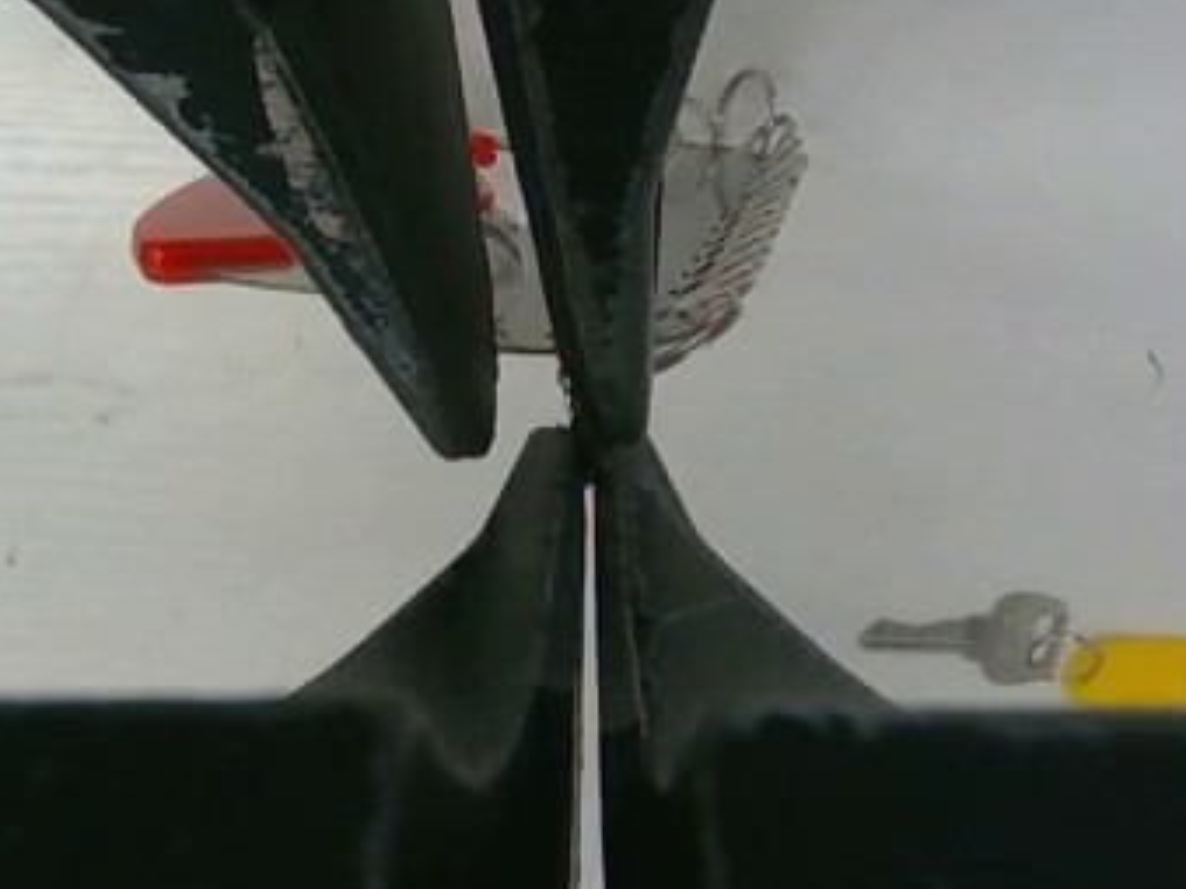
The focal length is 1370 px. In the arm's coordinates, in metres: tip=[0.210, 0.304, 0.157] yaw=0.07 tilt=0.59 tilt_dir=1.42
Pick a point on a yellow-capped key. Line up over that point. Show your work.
Yellow-capped key: pixel (1145, 670)
Spot straight below the gripper: (495, 166)
Error right in the image ≈ 0.163 m
Error up in the image ≈ -0.135 m
Image right, in the arm's axes = (cos(yaw), sin(yaw)) = (cos(0.07), sin(0.07)) = (0.998, 0.070)
Image up, in the arm's axes = (-sin(yaw), cos(yaw)) = (-0.070, 0.998)
Move = error right * image right + error up * image up = 0.163 * (0.998, 0.070) + (-0.135) * (-0.070, 0.998) = (0.172, -0.123) m
New position = tip + move = (0.210, 0.304) + (0.172, -0.123) = (0.382, 0.181) m
Distance to move = sqrt(0.172^2 + (-0.123)^2) = 0.211 m
Lined up before the move (within 0.02 m)? 0.211 >= 0.02, so no
